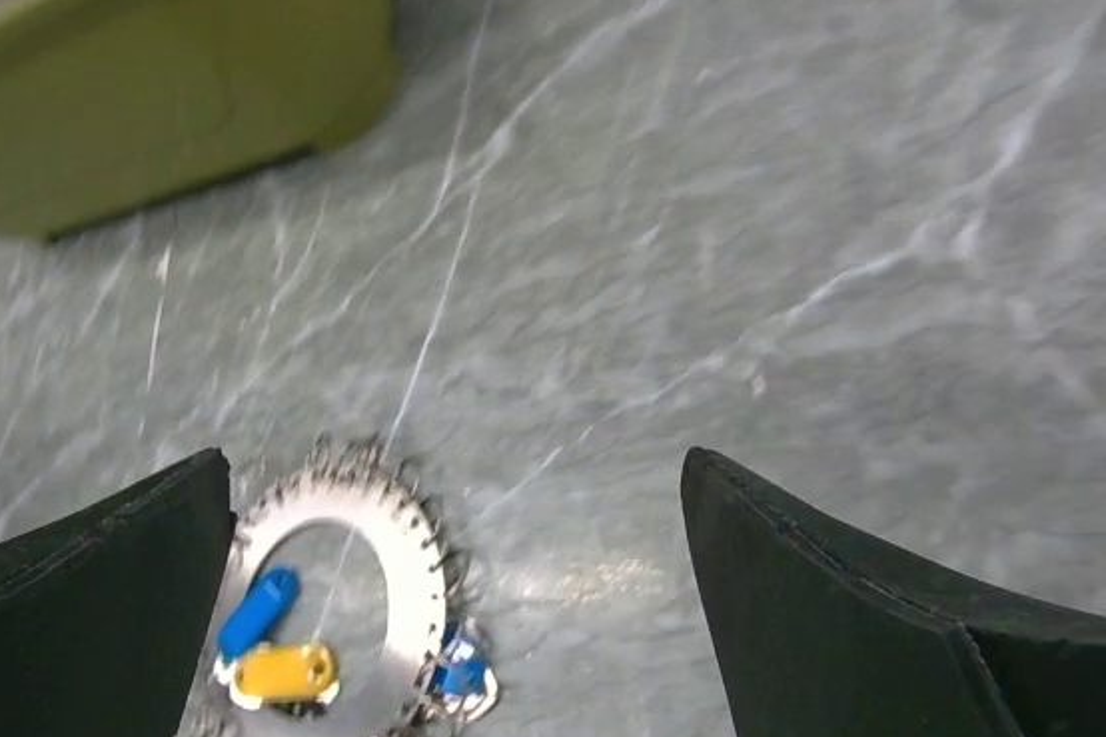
For someone facing the lens head-on, which arm, right or left, could reach the blue key seen at [260, 608] without crossing their body?
Options: right | left
right
Looking at a transparency of this image from the side where it reads correctly, is the yellow key seen at [284, 674] to the right or left?
Options: left | right
left
Which side of the image, right or left, is nearer to the yellow key seen at [284, 674]?
Options: right | left
left
